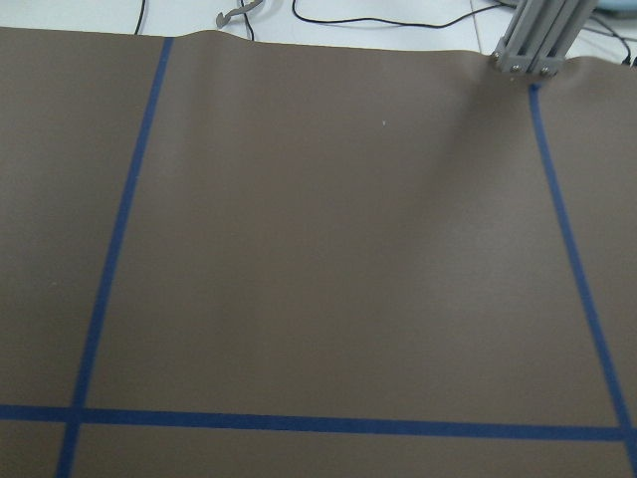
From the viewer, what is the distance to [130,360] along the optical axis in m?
0.351

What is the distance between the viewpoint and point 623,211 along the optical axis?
0.430 meters

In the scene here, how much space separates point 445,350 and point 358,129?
23.0cm

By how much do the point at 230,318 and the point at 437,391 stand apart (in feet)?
0.555

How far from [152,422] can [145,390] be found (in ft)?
0.078

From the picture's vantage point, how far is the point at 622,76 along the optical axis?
0.516 meters

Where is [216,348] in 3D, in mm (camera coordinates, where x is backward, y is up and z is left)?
(-358, -83, 79)

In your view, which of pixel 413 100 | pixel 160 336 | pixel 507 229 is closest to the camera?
pixel 160 336

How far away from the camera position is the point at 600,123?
48.0cm

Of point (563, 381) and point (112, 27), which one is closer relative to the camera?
point (563, 381)

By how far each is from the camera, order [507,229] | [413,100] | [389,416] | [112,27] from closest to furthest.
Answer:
[389,416] < [507,229] < [413,100] < [112,27]

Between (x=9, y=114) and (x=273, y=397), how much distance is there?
1.260 feet

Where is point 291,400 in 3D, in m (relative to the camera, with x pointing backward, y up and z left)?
(-0.341, -0.118, 0.020)

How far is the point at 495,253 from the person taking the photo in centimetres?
40.4

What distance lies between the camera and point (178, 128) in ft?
1.499

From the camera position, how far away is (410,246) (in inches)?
15.94

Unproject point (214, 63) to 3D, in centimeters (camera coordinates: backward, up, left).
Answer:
(-50.0, 19.2, 11.3)

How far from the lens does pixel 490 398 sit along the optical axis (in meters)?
0.346

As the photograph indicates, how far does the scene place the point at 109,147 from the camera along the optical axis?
44.3cm

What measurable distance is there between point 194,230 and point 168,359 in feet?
0.371

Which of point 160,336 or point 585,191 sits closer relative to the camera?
point 160,336

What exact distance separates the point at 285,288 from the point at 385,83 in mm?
258

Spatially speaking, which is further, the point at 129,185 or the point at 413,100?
the point at 413,100
